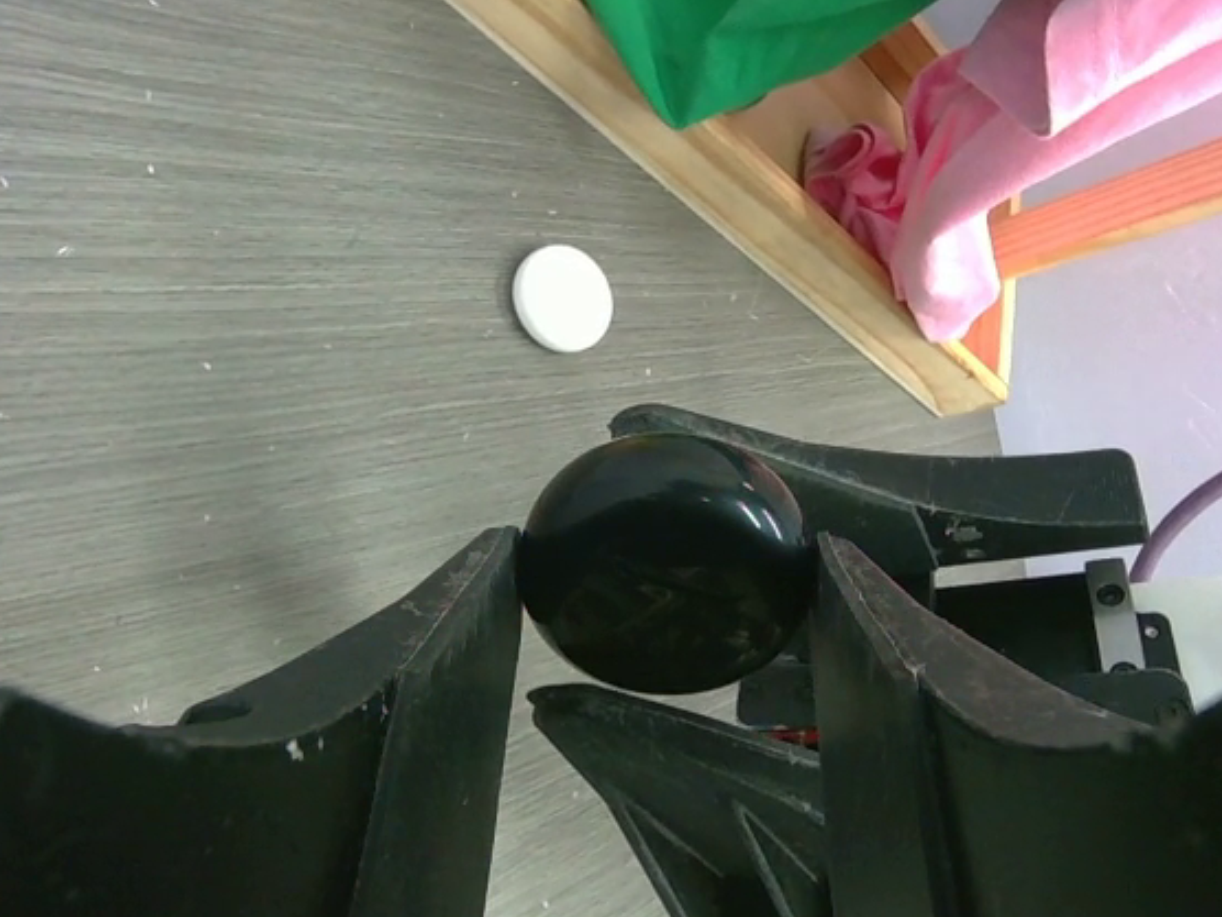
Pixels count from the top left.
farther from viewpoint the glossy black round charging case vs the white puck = white puck
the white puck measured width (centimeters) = 4.9
